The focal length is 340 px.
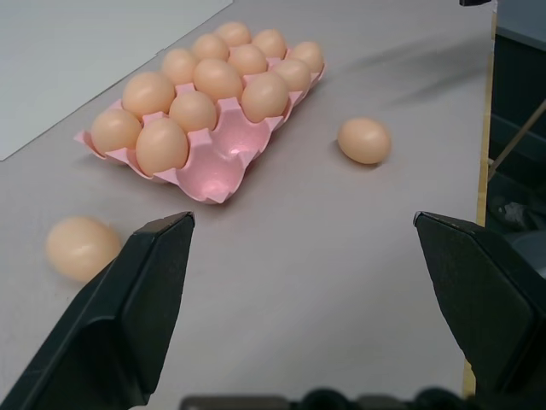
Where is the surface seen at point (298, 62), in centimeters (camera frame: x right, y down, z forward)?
(2.4, -13.6, 31.3)

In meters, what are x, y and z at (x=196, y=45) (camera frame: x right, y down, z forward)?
(-0.076, -0.162, 0.332)

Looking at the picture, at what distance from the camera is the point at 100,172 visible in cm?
27.4

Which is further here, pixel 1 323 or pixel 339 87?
pixel 339 87

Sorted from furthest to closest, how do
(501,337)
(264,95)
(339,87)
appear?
(339,87) → (264,95) → (501,337)

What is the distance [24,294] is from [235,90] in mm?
219

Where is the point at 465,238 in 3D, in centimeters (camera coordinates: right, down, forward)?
(4.6, 0.7, 7.9)

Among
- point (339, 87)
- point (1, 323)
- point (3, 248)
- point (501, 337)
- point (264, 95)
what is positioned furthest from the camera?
point (339, 87)

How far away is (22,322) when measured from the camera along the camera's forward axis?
19.4cm

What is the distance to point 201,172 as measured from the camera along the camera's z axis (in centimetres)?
26.4

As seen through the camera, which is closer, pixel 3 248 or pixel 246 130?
pixel 3 248

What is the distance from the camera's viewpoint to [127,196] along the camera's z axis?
0.26 metres

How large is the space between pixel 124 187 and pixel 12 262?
0.291 feet

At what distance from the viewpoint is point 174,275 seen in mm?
84

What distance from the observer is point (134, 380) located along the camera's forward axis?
6.6 centimetres

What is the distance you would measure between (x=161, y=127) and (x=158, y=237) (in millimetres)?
192

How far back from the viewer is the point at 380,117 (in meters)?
0.34

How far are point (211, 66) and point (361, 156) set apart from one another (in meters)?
0.15

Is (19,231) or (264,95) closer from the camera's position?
(19,231)

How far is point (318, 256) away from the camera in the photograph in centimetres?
23.3

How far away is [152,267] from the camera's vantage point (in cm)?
7.0

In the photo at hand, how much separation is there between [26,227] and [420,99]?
15.00 inches

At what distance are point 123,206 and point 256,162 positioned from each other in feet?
0.37
